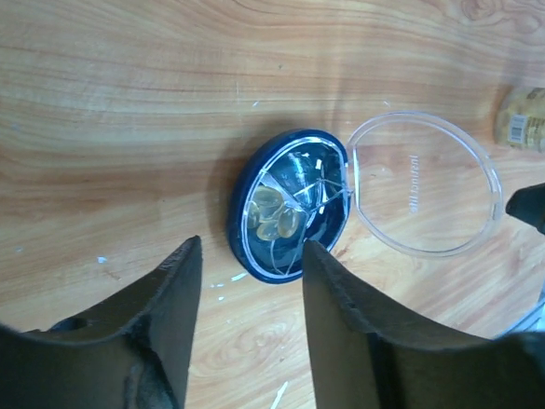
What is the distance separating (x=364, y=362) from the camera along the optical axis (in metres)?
0.07

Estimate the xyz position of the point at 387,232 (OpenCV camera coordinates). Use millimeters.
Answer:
(77, 19, 277)

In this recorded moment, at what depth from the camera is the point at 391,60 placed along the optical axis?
0.734 feet

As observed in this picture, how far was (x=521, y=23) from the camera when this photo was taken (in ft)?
1.02

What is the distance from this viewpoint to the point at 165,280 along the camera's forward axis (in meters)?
0.10

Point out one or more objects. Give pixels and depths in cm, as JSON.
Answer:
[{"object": "round dish", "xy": [237, 218], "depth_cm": 17.1}]

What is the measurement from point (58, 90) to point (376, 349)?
117 mm

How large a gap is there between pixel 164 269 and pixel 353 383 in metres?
0.06

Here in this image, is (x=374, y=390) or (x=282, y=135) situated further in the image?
(x=282, y=135)

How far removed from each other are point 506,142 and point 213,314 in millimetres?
284

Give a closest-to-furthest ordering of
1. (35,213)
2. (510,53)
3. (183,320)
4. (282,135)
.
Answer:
1. (183,320)
2. (35,213)
3. (282,135)
4. (510,53)

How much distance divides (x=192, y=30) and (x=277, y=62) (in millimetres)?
43

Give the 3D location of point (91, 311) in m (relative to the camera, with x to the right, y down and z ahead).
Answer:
(-0.038, 0.022, 0.082)

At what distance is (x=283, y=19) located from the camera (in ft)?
0.56

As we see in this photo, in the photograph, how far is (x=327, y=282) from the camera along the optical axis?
0.342 feet

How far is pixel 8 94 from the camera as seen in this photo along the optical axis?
0.11 meters

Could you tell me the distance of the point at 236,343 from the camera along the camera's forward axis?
212 millimetres

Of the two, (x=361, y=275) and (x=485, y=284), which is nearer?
(x=361, y=275)
